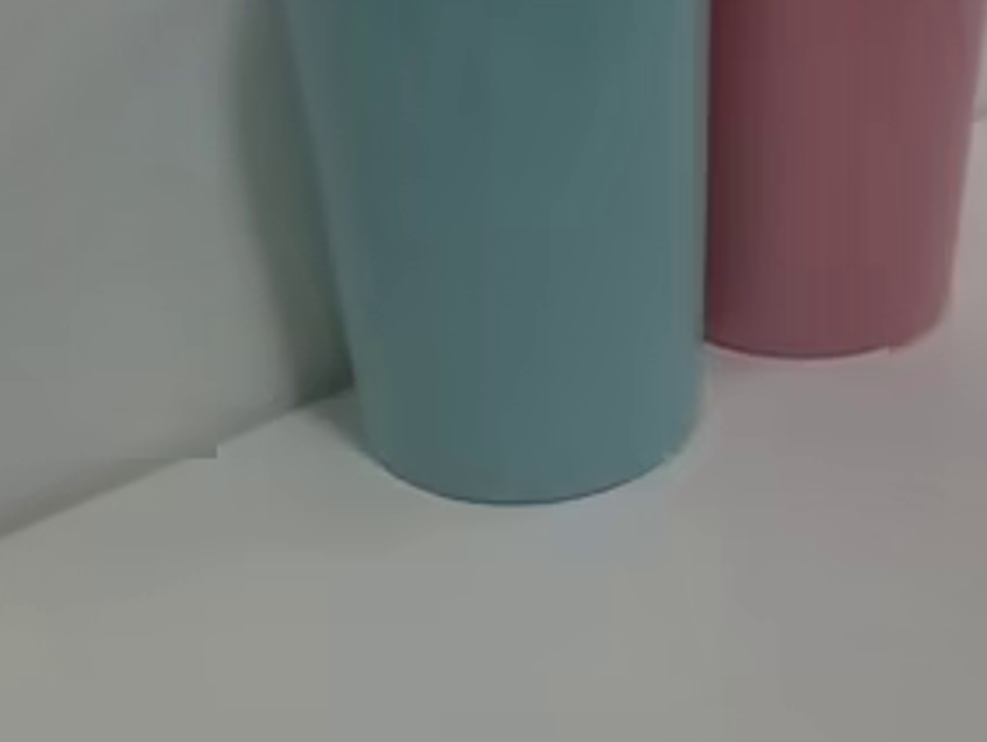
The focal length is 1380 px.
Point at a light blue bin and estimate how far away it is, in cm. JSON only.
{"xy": [502, 103], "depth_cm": 46.4}
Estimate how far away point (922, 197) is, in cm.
61.7
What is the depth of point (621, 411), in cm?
55.4
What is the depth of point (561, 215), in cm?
49.4
